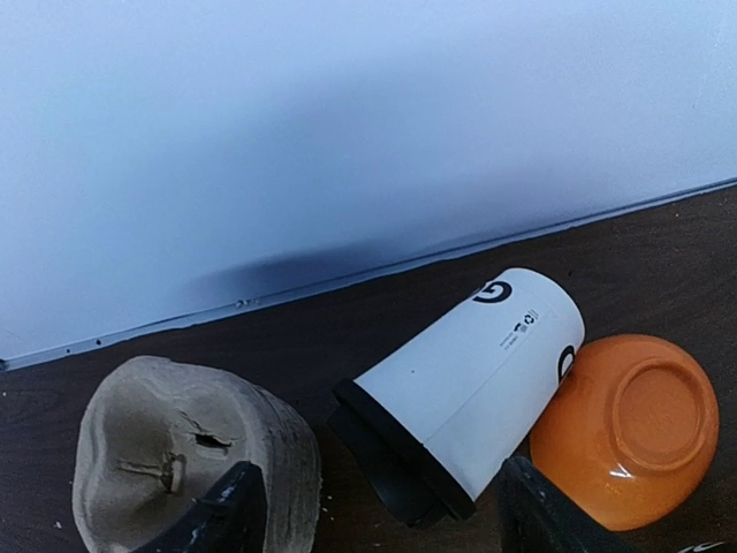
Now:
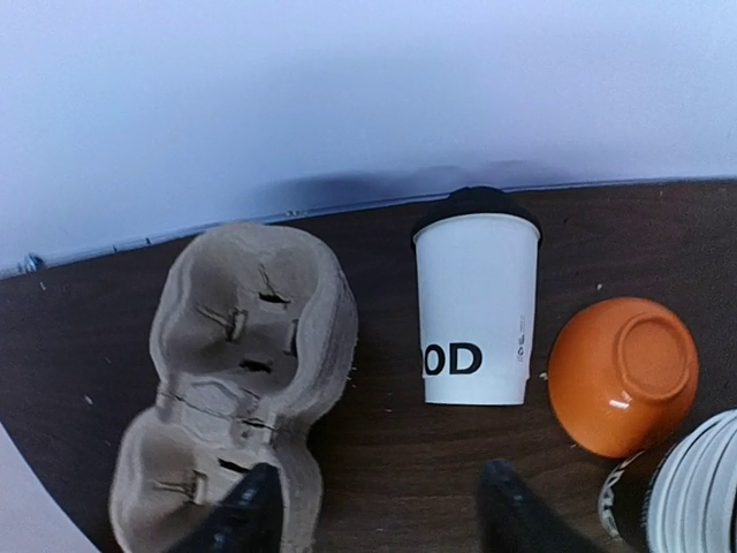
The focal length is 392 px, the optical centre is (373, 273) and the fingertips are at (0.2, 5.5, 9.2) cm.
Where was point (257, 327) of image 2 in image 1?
[198, 477]
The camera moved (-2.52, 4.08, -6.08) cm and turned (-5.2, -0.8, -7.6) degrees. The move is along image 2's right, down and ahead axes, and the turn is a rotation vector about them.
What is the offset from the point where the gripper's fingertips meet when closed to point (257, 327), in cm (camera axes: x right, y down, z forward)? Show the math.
In image 1: (198, 477)
Lens distortion: too large to triangulate
Depth ~ 23.6 cm
Right of the camera ~ -7.3 cm
Down from the camera ~ 3.4 cm
From the fingertips = (right, down, depth) - fingertips = (-7.3, 3.4, 23.6) - (0.2, 5.5, 9.2) = (-7.5, -2.1, 14.4) cm
Is that point where the fingertips would close? no
